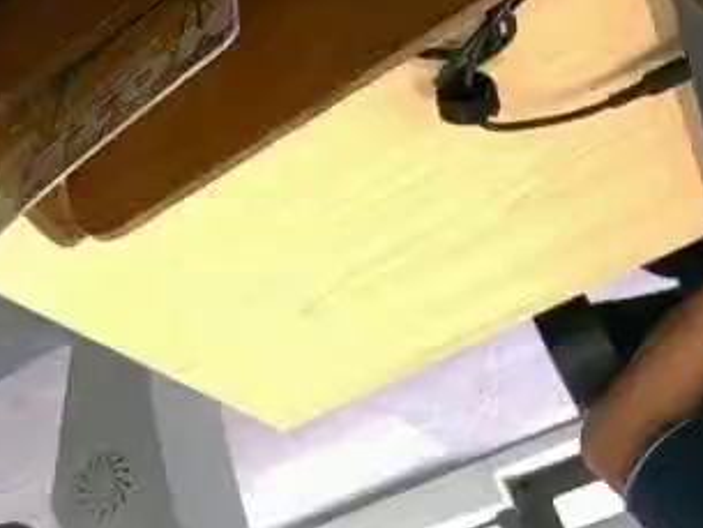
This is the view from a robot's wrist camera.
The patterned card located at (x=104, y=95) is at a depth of 152 mm.
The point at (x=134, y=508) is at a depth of 1252 mm.
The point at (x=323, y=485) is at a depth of 3094 mm.
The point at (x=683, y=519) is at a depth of 788 mm.
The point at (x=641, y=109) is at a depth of 478 mm.
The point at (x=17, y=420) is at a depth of 2166 mm.
